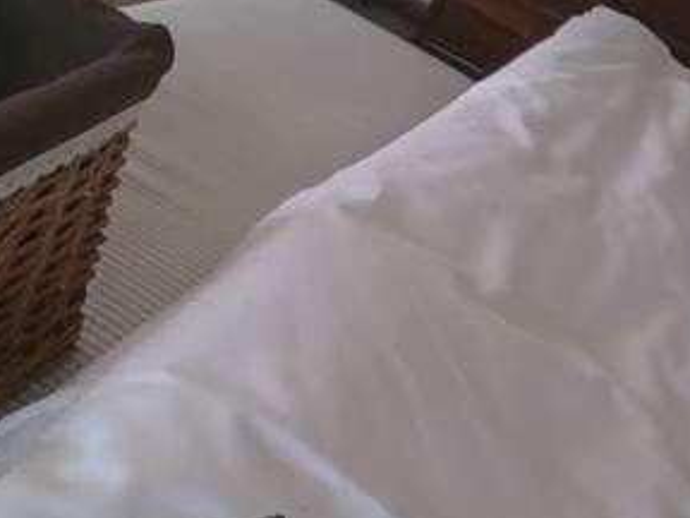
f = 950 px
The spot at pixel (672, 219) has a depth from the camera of 30.9 inches.
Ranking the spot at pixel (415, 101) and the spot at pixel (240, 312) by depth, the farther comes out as the spot at pixel (415, 101).
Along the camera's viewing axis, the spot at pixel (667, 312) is 24.6 inches out.
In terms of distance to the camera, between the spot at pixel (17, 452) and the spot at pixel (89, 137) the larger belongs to the spot at pixel (89, 137).
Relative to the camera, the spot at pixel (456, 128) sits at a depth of 28.3 inches.
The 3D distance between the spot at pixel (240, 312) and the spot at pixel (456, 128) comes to 15.1 inches.
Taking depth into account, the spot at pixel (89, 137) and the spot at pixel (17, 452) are 8.5 inches apart.
